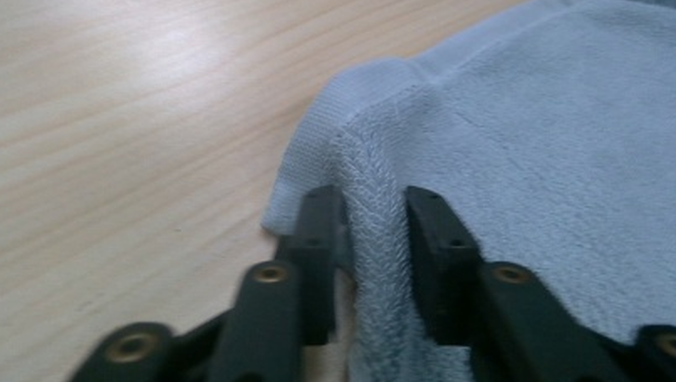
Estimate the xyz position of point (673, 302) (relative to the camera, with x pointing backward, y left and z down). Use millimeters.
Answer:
(-107, -99, 33)

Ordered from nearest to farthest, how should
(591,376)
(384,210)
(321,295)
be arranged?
(591,376)
(321,295)
(384,210)

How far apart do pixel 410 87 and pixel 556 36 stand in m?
0.117

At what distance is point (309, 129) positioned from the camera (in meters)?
0.116

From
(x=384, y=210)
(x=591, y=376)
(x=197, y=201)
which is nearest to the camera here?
(x=591, y=376)

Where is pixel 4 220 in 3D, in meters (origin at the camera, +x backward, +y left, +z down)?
(-0.107, 0.099, 0.009)

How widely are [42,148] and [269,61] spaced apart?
0.298 feet

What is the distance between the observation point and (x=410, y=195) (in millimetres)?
99

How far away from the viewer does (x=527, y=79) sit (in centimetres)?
18.1

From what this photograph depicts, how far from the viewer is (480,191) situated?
0.412ft

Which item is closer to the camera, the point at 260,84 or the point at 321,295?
the point at 321,295

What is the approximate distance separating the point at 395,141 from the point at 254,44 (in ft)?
0.286

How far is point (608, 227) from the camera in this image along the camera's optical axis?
0.125 metres

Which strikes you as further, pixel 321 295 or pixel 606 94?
pixel 606 94

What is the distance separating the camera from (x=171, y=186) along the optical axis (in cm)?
12.2

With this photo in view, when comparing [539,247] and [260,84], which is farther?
[260,84]

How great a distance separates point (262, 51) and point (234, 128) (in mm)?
47

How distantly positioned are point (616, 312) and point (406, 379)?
0.064m

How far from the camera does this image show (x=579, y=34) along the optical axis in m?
0.208

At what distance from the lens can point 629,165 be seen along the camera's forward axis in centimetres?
15.9

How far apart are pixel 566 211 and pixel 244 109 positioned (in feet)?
0.407

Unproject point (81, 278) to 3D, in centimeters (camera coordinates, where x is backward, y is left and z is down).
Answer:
(-10.2, 7.3, 2.5)

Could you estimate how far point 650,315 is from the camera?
10.2 centimetres
